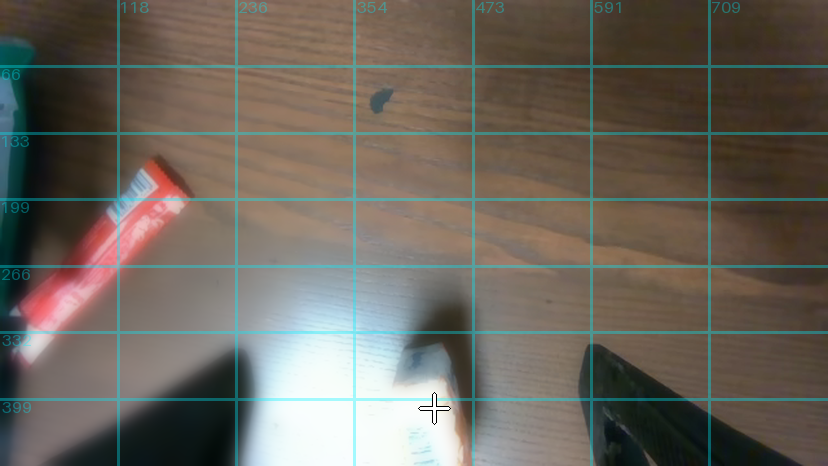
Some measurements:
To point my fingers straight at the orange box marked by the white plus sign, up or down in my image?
down
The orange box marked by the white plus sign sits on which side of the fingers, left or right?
right
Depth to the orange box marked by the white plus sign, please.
about 189 mm
